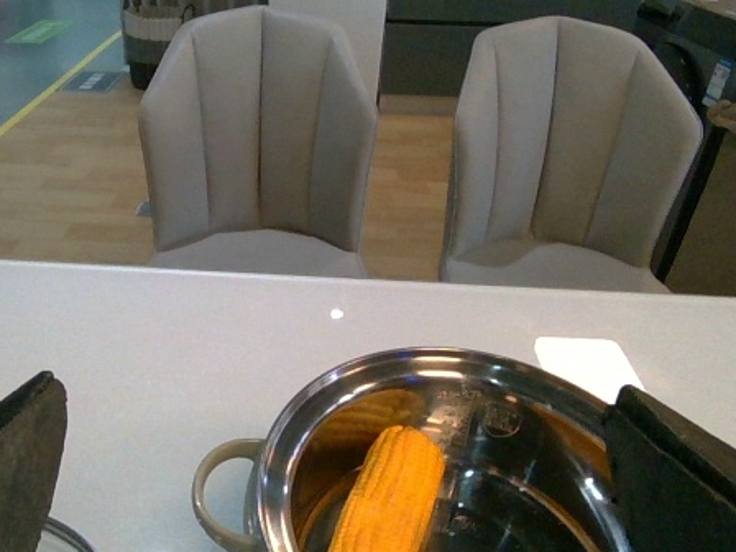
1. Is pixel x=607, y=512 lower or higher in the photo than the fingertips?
Pixel x=607, y=512 is lower in the photo.
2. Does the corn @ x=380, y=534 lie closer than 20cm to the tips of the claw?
No
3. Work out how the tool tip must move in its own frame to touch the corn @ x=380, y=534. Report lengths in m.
The gripper should go 0.054m right, 0.255m down and 0.170m forward.
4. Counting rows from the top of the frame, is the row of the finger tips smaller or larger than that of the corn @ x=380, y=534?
The row number is smaller for the finger tips.
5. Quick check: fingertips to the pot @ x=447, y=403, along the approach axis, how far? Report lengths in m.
Around 0.254m to go.
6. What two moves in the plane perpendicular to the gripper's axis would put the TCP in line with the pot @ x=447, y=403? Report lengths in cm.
To center the pot @ x=447, y=403 on the tool axis, the gripper moves 10.9cm right and 23.1cm down.
